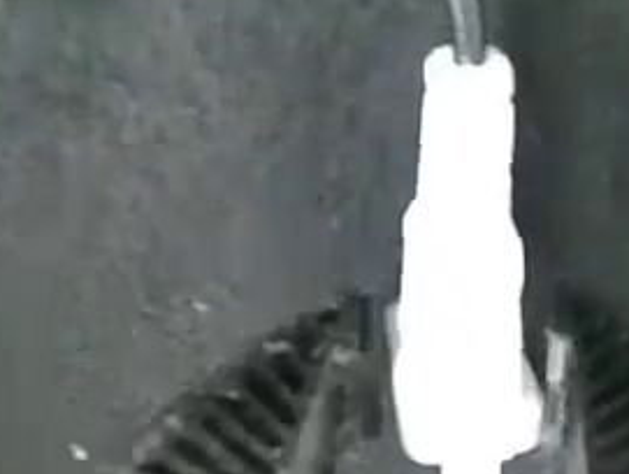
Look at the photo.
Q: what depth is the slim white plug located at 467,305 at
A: Estimated at 11.2 centimeters.
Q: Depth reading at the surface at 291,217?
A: It's about 12.8 centimeters away.
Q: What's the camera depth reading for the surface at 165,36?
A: I'd estimate 11.5 centimeters.
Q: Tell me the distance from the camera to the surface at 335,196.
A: That's 12.5 centimeters.
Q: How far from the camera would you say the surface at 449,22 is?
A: About 10.9 centimeters.
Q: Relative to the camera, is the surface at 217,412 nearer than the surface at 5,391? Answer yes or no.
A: yes
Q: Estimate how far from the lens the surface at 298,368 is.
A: About 11.7 centimeters.
